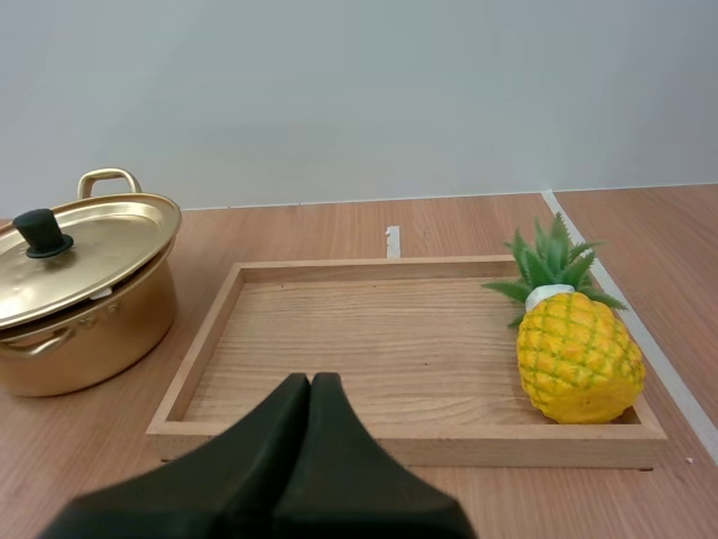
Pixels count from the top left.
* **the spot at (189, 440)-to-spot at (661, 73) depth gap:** 16 cm
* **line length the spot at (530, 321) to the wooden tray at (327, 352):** 13 cm
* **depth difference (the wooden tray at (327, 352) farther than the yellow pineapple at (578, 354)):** 9 cm
